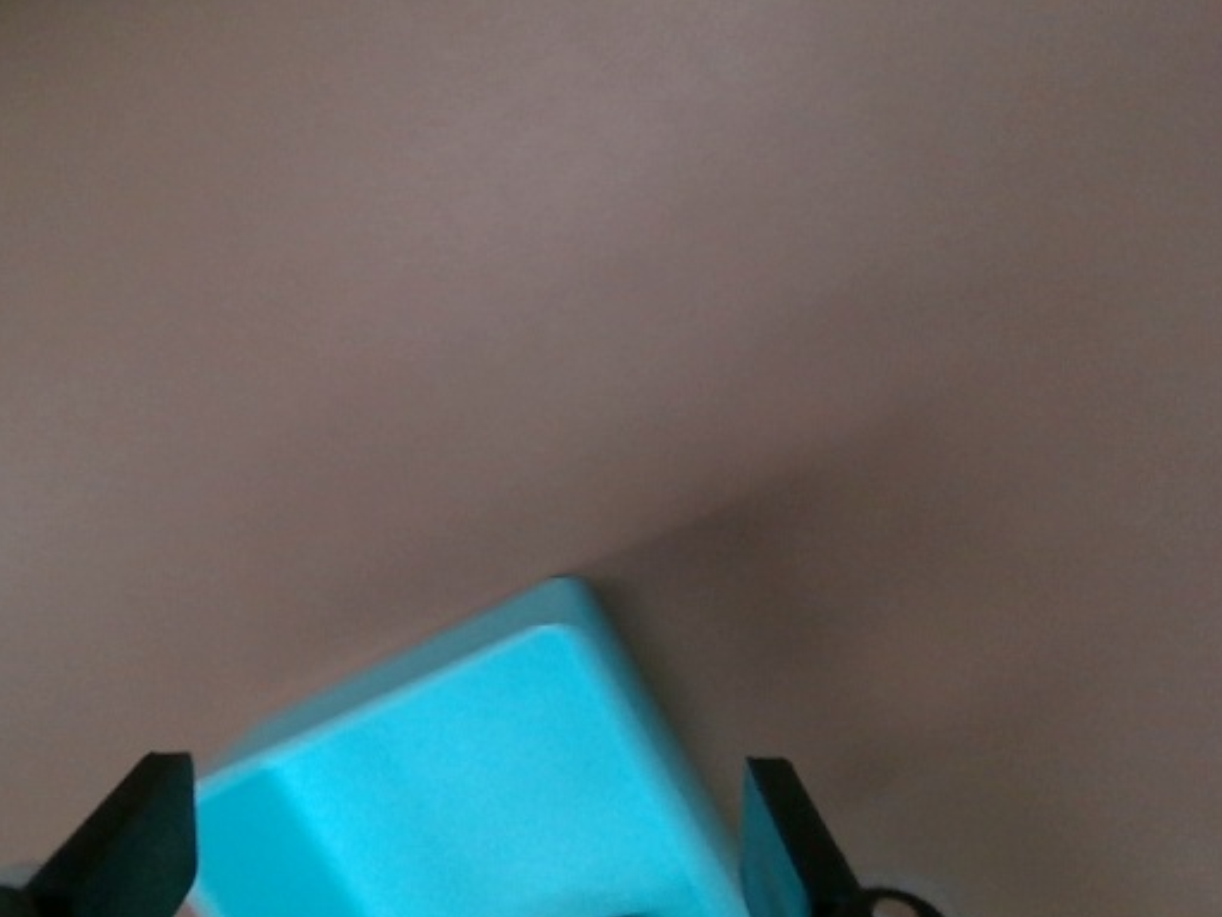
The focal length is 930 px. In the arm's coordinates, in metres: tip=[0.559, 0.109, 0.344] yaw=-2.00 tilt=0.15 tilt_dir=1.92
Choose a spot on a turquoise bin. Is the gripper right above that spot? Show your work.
Turquoise bin: at (447, 820)
Where the gripper would land: (581, 418)
Gap right in the image ≈ -0.080 m
Gap up in the image ≈ -0.237 m
Image right, in the arm's axes = (cos(yaw), sin(yaw)) = (cos(-2.00), sin(-2.00)) = (-0.416, -0.909)
Image up, in the arm's axes = (-sin(yaw), cos(yaw)) = (0.909, -0.416)
Move = gap right * image right + gap up * image up = -0.080 * (-0.416, -0.909) + (-0.237) * (0.909, -0.416) = (-0.182, 0.171) m
New position = tip + move = (0.559, 0.109) + (-0.182, 0.171) = (0.377, 0.280) m
Length of the move = sqrt((-0.182)^2 + 0.171^2) = 0.250 m
Lined up (within 0.02 m)? 0.250 >= 0.02, so no
